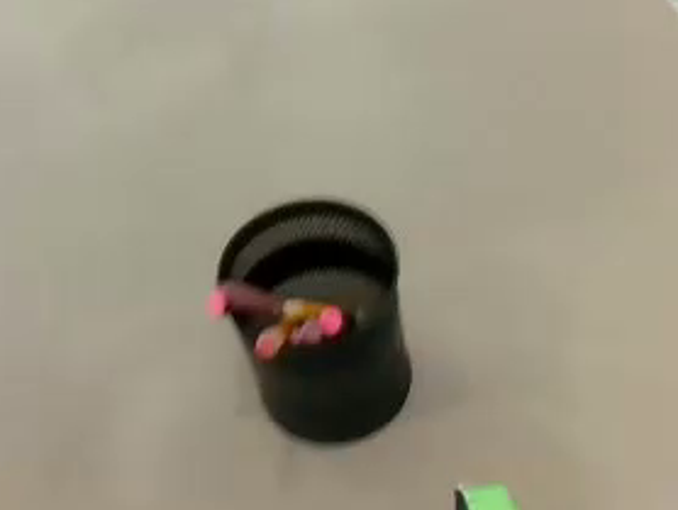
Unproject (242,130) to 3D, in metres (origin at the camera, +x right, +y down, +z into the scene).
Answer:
(-0.064, -0.085, 0.596)

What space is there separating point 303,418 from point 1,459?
0.180 meters

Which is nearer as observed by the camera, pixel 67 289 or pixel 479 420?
pixel 479 420

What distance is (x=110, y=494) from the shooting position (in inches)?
17.51

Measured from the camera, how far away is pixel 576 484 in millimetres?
418

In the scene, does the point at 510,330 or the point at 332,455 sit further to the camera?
the point at 510,330

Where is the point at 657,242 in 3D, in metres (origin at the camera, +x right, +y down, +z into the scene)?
(0.187, -0.008, 0.498)

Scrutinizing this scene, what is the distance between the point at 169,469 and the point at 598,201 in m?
0.294

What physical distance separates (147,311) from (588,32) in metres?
0.366

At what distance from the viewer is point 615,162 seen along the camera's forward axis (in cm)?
53.7

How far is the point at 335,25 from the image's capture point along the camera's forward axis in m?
0.652

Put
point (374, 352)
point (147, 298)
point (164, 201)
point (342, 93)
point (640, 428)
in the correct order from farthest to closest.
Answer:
point (342, 93) → point (164, 201) → point (147, 298) → point (640, 428) → point (374, 352)

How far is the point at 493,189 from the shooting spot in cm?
53.7

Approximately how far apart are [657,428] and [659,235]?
123 mm

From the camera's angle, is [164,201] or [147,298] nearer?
[147,298]

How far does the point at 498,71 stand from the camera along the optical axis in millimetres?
600

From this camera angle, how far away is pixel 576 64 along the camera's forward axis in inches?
23.36

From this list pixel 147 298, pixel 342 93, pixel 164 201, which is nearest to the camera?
pixel 147 298

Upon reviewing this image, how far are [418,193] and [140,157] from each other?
0.638 feet

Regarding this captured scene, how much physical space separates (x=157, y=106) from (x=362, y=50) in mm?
154

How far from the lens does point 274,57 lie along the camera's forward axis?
0.640 metres

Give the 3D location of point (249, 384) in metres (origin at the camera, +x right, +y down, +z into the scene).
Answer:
(-0.048, 0.070, 0.476)

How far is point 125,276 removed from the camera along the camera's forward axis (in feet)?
1.749
